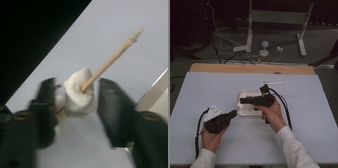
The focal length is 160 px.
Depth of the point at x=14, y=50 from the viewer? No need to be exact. About 53 centimeters.
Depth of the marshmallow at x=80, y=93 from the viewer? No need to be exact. About 9 centimeters.
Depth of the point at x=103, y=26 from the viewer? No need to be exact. About 36 centimeters.
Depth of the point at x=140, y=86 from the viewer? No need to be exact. About 23 centimeters.
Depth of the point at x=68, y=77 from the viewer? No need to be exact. About 34 centimeters.
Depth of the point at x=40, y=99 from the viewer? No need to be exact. About 8 centimeters.
